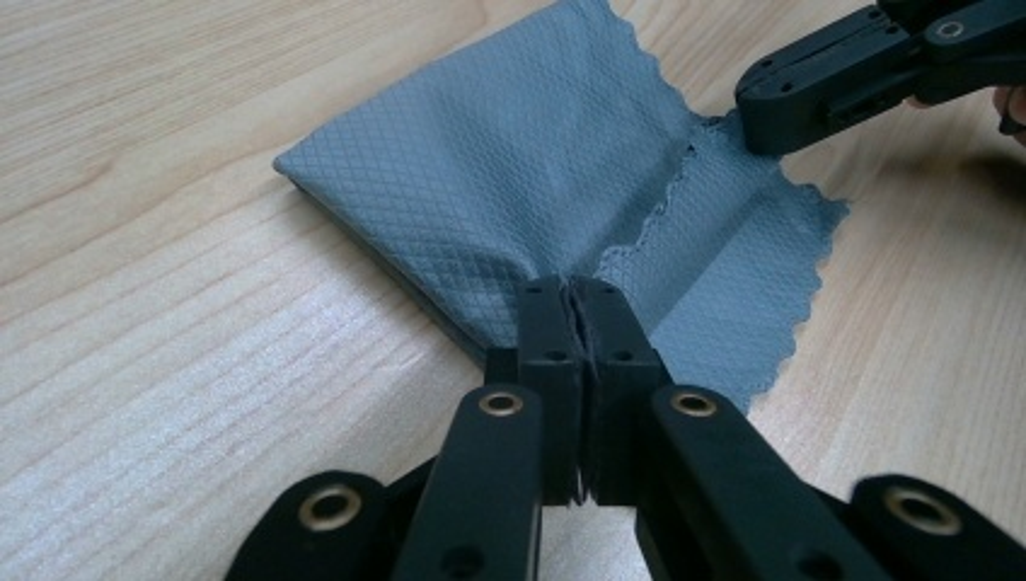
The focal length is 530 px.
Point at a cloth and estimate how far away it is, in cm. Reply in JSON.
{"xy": [528, 165], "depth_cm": 12.6}
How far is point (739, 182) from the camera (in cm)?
13.8
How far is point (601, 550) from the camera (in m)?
0.106
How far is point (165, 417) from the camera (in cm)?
10.2
